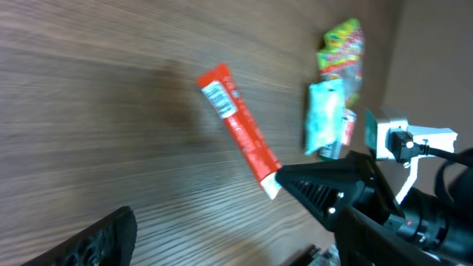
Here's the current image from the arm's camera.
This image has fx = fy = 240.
- How far must the jaws travel forward to reach the level of the red packet at x=216, y=82?
A) 3 cm
B) 14 cm
C) 7 cm
- B
- In the end effector frame, what up/down move lines me up with the red packet at x=216, y=82? A rough figure will do.
- up by 2 cm
- Relative to my fingertips, how far to the side is the red packet at x=216, y=82? A rough figure will do.
- left by 2 cm
